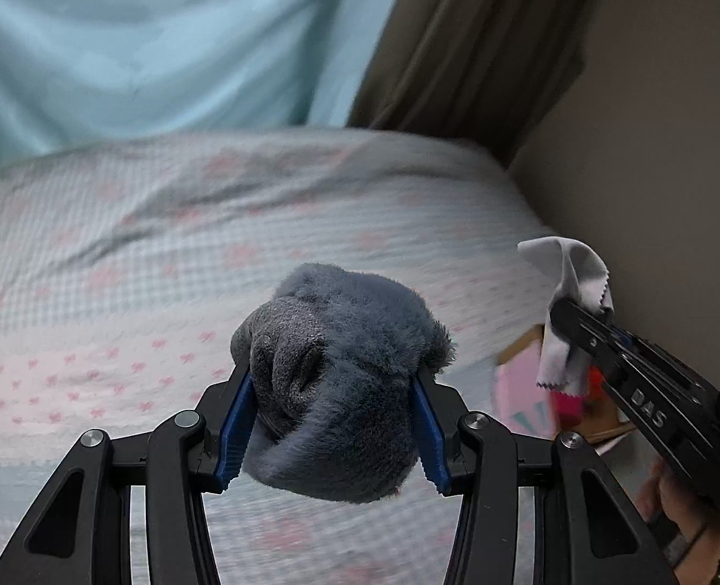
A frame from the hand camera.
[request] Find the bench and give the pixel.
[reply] I don't see the bench anywhere in the frame.
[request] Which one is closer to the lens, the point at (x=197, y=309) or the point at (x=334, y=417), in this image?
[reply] the point at (x=334, y=417)
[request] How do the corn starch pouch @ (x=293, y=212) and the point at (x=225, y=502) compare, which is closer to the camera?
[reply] I can't see the corn starch pouch here.
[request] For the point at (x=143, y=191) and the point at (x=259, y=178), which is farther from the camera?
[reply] the point at (x=259, y=178)
